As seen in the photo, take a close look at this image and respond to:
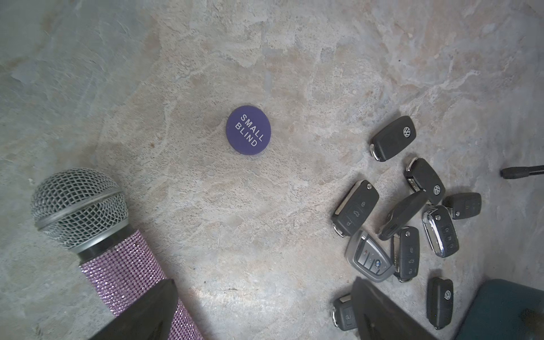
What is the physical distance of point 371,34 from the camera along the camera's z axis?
0.236 metres

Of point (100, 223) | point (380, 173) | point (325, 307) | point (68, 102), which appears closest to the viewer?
point (100, 223)

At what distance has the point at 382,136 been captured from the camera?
8.99 inches

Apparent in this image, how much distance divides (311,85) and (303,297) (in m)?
0.225

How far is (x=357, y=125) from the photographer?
234 millimetres

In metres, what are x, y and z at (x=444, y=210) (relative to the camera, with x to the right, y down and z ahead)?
(0.245, 0.043, 0.258)

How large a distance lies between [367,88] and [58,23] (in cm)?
30.4

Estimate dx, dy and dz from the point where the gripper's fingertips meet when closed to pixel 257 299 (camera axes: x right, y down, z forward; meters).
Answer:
(-0.009, 0.070, 0.106)

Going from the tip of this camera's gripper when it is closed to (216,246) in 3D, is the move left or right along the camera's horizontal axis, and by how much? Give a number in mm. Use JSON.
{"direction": "left", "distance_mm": 49}

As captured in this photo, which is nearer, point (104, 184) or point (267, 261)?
point (104, 184)

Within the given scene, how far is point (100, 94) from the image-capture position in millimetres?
160

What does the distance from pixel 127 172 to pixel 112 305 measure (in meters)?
0.095

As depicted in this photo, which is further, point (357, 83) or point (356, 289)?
point (357, 83)

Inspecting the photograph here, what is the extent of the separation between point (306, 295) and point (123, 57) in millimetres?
287

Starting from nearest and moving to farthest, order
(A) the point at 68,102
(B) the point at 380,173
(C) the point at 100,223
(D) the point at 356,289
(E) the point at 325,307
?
(D) the point at 356,289
(C) the point at 100,223
(A) the point at 68,102
(E) the point at 325,307
(B) the point at 380,173

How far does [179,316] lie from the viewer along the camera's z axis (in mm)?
155

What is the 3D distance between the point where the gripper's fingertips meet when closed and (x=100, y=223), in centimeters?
11.9

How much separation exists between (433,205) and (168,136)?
336 millimetres

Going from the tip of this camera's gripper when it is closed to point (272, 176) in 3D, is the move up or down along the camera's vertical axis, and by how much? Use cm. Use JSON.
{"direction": "up", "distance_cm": 5.1}

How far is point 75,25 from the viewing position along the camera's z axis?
6.11 inches

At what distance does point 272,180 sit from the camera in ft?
0.672

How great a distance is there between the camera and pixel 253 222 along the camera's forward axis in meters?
0.200

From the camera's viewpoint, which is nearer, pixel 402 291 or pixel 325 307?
pixel 325 307

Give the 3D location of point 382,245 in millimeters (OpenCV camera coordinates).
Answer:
(154, 84, 250)

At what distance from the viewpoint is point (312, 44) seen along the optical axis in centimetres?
21.5

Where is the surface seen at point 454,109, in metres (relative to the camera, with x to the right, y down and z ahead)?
(0.278, -0.093, 0.280)

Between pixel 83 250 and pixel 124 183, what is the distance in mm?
57
